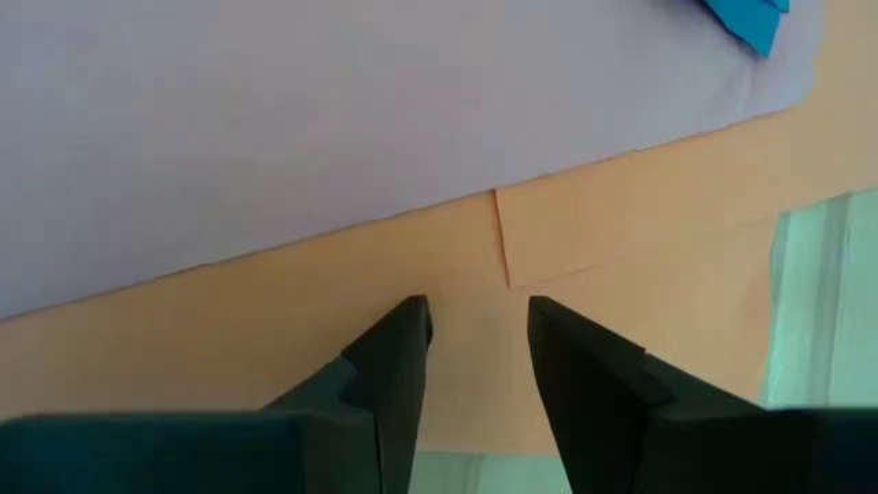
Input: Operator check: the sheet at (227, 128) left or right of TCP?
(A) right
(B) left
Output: (B)
